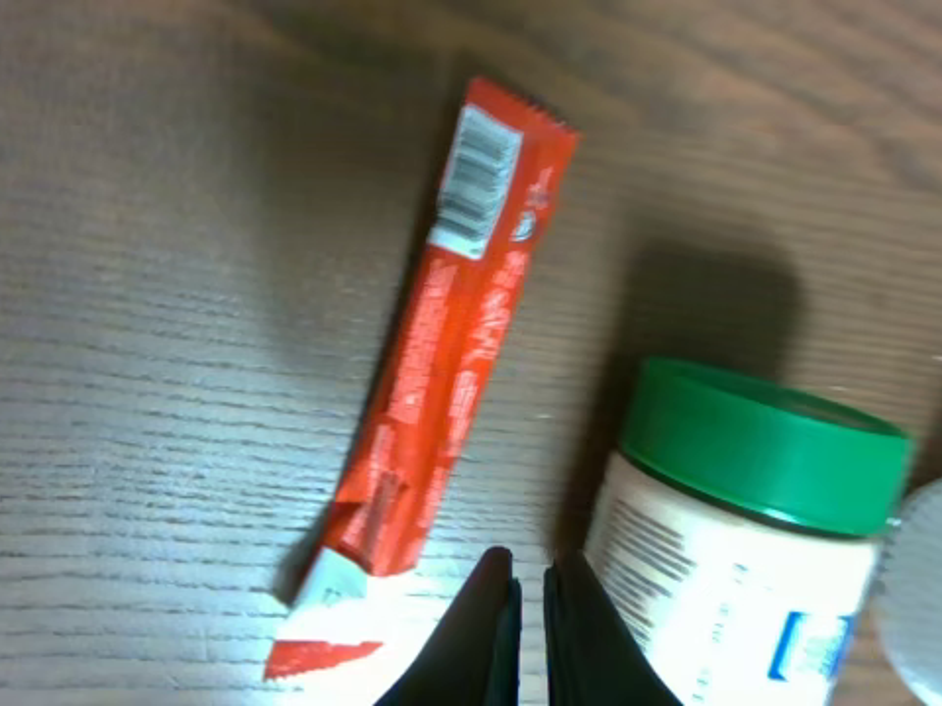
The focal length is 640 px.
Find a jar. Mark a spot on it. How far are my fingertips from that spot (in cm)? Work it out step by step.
Where the fingertips would meet: pixel (522, 579), depth ~ 9.5 cm
Jar: pixel (748, 497), depth ~ 13.3 cm
Ahead = object depth - fingertip depth = 13.3 - 9.5 = 3.8 cm
Right of the fingertips ~ 4.7 cm
Down from the fingertips ~ -0.4 cm
Distance = sqrt(ahead**2 + right**2 + down**2) = sqrt(3.8**2 + 4.7**2 + (-0.4)**2) = 6.1 cm
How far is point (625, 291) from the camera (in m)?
0.181
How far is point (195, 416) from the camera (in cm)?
15.6
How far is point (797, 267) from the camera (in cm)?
19.5
